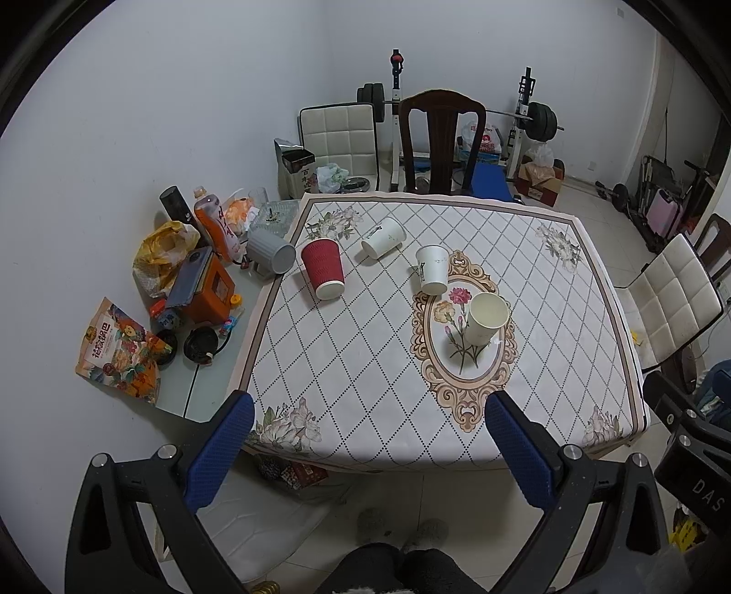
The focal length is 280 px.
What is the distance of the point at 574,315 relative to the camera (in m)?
0.513

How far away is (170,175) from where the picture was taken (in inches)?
20.49

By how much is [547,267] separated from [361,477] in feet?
3.221

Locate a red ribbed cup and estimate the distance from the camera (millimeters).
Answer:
(324,268), 547 millimeters

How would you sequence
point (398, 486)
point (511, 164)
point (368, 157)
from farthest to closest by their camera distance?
point (511, 164) > point (368, 157) > point (398, 486)

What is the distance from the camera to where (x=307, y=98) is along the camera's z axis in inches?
50.05

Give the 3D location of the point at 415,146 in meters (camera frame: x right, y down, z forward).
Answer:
(0.427, -1.457, 2.191)

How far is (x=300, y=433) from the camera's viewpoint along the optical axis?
0.431 meters

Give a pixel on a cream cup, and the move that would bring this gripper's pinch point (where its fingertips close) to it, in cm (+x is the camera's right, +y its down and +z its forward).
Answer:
(484, 318), offset (19.4, -1.9, 30.3)

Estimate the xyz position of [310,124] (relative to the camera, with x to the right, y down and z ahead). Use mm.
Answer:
(-298, -966, 1219)

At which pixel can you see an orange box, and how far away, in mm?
(208, 288), 506 mm

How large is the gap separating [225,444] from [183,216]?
2.096 feet

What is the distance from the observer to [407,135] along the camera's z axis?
1.108 metres

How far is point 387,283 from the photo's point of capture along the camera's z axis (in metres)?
0.596

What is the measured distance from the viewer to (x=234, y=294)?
620mm

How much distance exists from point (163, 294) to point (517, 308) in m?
0.782

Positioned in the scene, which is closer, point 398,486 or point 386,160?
point 398,486

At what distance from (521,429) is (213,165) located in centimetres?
93.3

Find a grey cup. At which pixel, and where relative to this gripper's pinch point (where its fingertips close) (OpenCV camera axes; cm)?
(272, 257), offset (-20.6, -14.7, 44.7)

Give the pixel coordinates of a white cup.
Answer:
(432, 268)

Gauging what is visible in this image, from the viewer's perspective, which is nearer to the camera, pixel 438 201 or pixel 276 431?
pixel 276 431

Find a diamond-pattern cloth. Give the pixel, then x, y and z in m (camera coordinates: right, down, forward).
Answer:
(366, 357), at (-0.003, 0.088, 0.506)

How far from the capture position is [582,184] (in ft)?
6.643
